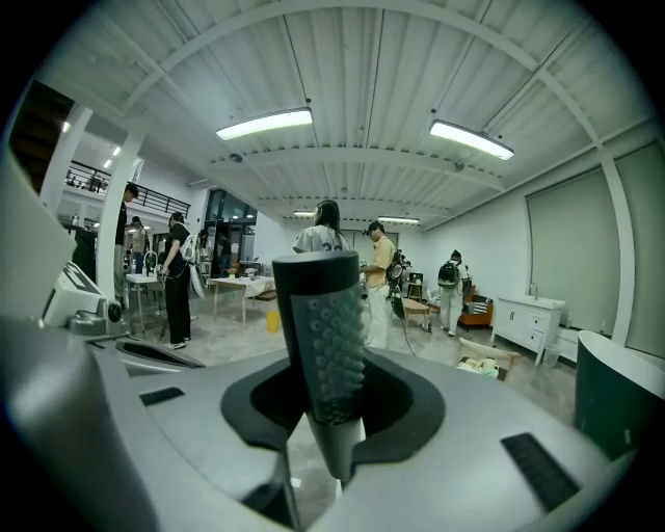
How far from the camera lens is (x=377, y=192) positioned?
11.708 ft

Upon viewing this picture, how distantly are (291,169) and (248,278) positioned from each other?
228.9 centimetres

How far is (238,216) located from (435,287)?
6891mm

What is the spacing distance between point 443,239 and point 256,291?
5.165 meters

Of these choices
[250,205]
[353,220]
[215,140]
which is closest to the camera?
[215,140]

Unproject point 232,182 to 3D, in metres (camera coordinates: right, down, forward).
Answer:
(-2.343, -1.942, 2.936)

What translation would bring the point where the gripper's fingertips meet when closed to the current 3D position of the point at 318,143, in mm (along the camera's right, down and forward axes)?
(-253, -1962, 1939)

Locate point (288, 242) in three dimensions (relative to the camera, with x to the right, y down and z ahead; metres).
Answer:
(-1.476, -0.788, 4.779)

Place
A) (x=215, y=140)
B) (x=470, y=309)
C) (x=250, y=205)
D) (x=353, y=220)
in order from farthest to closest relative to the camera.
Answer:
(x=353, y=220) > (x=250, y=205) > (x=470, y=309) > (x=215, y=140)

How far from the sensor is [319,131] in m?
1.783

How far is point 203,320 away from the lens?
224.6 cm

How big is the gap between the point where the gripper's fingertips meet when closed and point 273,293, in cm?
482.7

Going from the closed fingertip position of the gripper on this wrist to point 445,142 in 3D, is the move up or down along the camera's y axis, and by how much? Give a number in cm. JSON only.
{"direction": "up", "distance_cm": 184.3}

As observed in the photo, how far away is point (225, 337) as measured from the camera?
190.6cm

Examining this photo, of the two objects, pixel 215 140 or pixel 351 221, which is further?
pixel 351 221

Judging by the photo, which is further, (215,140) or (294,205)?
(294,205)

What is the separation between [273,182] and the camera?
3.260m

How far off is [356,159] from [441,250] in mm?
3934

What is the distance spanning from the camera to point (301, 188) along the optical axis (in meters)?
3.611

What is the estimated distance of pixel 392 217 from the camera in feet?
13.962

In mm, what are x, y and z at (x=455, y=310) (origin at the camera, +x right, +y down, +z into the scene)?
(2182, 771, 2395)

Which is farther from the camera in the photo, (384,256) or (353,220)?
(353,220)

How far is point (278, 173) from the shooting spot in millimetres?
2870

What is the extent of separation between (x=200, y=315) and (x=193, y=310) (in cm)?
15.8

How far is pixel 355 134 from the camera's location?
1810mm

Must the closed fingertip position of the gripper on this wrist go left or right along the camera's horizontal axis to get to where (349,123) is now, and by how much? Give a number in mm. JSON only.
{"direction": "right", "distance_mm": 192}

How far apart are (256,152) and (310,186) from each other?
151.0cm
